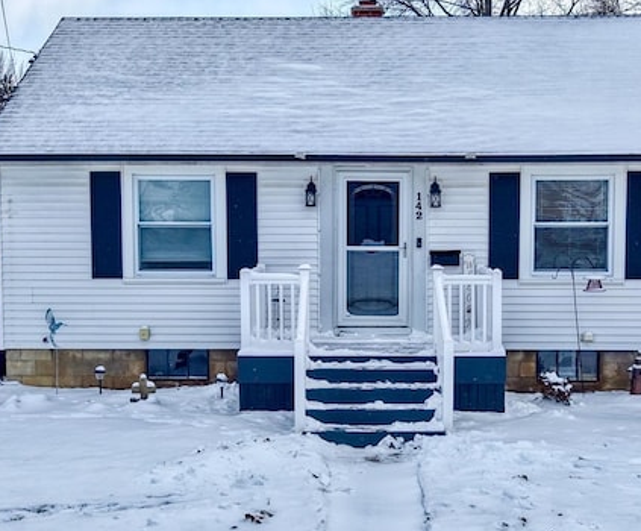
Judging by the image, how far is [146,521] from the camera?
4.86 m

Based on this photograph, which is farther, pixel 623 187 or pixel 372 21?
pixel 372 21

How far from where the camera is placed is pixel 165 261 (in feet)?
30.1

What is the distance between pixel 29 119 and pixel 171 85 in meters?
1.77

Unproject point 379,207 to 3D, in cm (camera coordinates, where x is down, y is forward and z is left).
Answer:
(-70, 912, -71)

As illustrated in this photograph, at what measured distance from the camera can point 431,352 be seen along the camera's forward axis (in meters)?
7.94

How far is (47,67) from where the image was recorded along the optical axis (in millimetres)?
10427

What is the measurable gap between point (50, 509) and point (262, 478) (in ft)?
4.79

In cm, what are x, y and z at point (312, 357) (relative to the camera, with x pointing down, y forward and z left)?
(96, 800, 8)

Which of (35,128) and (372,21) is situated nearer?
(35,128)

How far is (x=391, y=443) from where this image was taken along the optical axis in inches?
270

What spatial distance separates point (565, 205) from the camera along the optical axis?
347 inches

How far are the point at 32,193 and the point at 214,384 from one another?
3070 millimetres

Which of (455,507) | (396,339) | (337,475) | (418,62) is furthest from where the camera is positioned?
(418,62)

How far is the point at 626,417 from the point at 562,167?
9.63ft

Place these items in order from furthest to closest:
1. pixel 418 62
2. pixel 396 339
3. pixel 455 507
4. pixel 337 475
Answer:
pixel 418 62
pixel 396 339
pixel 337 475
pixel 455 507

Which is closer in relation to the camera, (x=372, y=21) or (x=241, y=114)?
(x=241, y=114)

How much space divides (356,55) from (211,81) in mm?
2076

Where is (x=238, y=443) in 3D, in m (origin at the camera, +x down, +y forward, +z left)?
(1.54, 6.60, 0.70)

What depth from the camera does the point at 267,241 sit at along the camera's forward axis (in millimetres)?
9050

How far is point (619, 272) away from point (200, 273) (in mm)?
4928

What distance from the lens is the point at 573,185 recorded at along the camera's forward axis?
347 inches

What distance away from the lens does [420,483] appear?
574cm
